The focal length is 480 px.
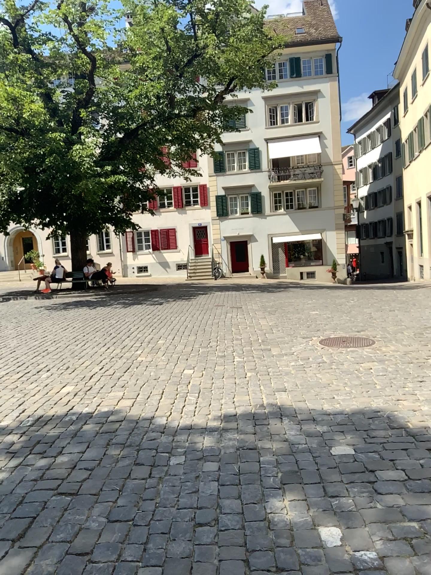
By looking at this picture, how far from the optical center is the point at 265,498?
287cm

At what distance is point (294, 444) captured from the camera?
3588mm

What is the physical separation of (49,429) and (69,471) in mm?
951

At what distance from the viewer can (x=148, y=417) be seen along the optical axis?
14.2 feet

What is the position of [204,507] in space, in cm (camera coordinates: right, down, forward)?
(-7, 129, 279)

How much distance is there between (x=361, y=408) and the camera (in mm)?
4199

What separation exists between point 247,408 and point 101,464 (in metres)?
1.48

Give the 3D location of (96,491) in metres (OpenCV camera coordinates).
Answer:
(-0.76, 1.30, 3.04)

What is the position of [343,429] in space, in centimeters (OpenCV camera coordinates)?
(101, 114, 382)

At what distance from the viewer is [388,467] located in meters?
3.15

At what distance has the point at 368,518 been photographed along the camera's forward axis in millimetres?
2615

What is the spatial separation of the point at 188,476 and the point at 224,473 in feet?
0.78

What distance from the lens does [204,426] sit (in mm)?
4031

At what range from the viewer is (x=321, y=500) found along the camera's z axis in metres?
2.82

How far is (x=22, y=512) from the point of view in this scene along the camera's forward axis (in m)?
2.85
